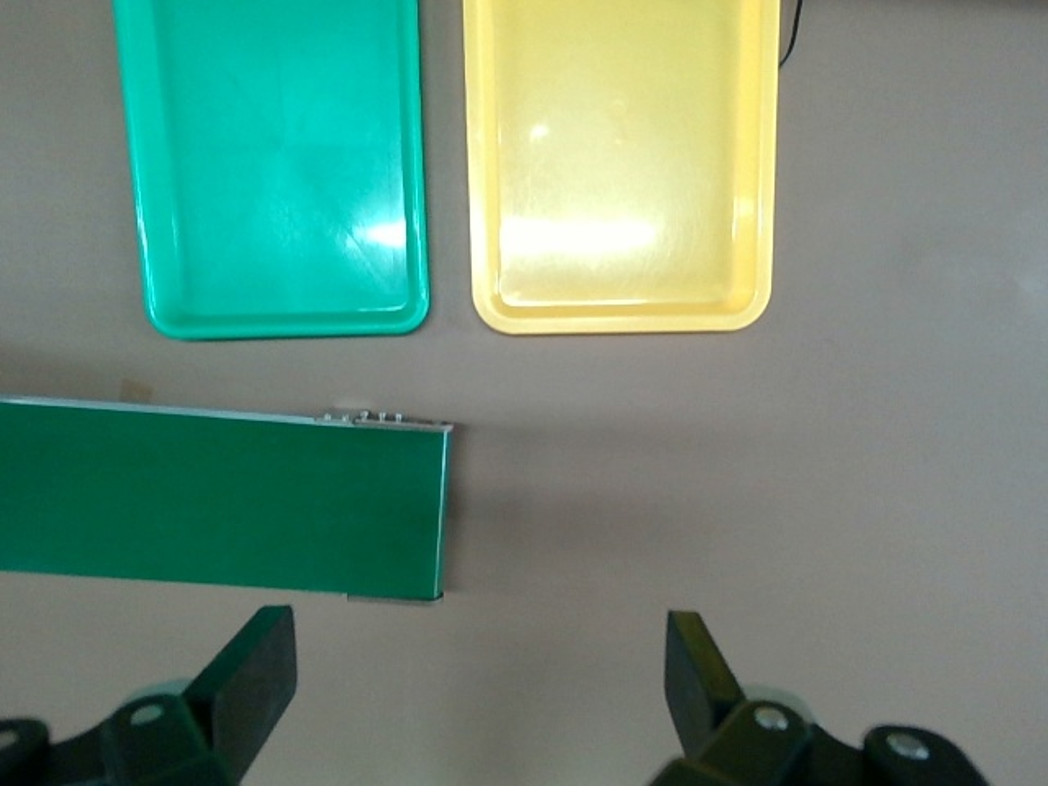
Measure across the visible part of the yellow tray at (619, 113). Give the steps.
Real span ~ 26.3 cm
Edges: (470, 167), (773, 167)
Span in the image = 773 - 470 = 303 px
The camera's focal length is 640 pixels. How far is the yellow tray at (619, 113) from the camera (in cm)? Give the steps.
Depth = focal length * real span / span in the image = 640 * 26.3 / 303 = 55.6 cm
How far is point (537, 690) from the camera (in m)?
0.64
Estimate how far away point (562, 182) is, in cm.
56.9
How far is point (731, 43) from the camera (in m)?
0.55
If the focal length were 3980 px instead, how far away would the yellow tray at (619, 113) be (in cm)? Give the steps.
Depth = focal length * real span / span in the image = 3980 * 26.3 / 303 = 345.5 cm
